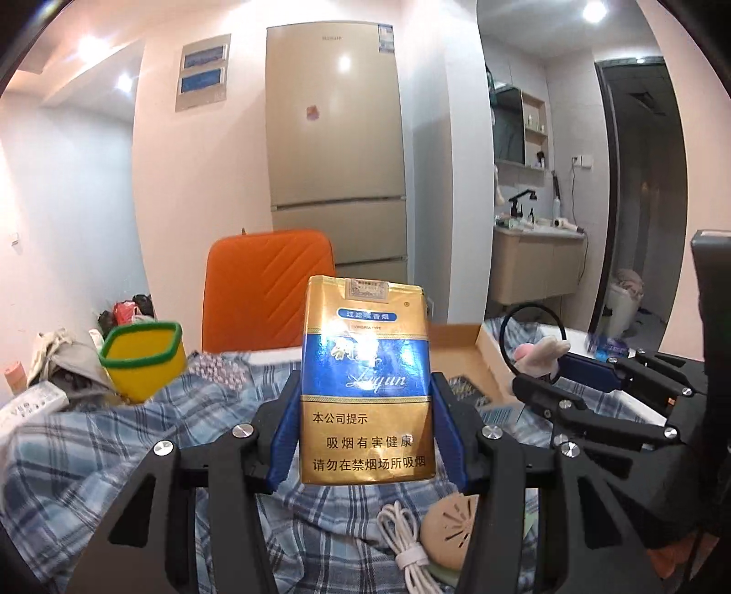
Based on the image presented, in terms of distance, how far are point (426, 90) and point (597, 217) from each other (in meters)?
1.38

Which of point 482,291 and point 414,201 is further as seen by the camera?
point 414,201

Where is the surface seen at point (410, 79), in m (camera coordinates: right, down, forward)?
(0.272, -1.319, 1.232)

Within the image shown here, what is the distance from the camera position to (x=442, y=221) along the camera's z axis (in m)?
1.27

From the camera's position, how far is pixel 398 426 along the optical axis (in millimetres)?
99

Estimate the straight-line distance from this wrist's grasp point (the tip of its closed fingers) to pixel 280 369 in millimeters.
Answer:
306

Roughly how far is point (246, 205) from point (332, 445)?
1.52 metres

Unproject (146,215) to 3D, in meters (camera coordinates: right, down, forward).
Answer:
(-1.269, -0.522, 1.208)

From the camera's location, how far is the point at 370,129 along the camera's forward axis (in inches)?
35.30

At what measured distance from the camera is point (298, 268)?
0.63 metres

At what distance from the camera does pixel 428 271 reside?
149.8cm

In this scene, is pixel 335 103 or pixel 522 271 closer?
pixel 335 103

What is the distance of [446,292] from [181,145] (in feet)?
5.42

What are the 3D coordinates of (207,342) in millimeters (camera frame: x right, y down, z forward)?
(-417, 101, 658)

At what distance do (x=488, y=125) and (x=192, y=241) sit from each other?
1662 mm

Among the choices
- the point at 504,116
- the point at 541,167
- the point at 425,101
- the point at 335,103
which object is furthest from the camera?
the point at 541,167

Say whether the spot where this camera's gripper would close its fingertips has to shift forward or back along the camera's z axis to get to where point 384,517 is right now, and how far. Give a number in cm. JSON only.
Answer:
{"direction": "forward", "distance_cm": 5.4}

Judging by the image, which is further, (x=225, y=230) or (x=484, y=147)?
(x=225, y=230)

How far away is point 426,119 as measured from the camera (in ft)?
3.92

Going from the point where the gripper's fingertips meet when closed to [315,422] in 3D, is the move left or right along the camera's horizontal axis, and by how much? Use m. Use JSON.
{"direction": "left", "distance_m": 0.018}

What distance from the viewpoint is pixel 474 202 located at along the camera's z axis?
1161 millimetres

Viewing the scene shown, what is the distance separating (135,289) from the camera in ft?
7.82

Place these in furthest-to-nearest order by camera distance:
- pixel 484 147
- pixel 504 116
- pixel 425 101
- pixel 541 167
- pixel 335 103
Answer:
pixel 541 167 → pixel 504 116 → pixel 425 101 → pixel 484 147 → pixel 335 103

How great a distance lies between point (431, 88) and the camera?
1069 millimetres

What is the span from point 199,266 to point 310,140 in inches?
39.22

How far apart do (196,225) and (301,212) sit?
0.80 meters

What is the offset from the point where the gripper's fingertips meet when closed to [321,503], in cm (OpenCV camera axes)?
(-3.9, 14.7, 7.8)
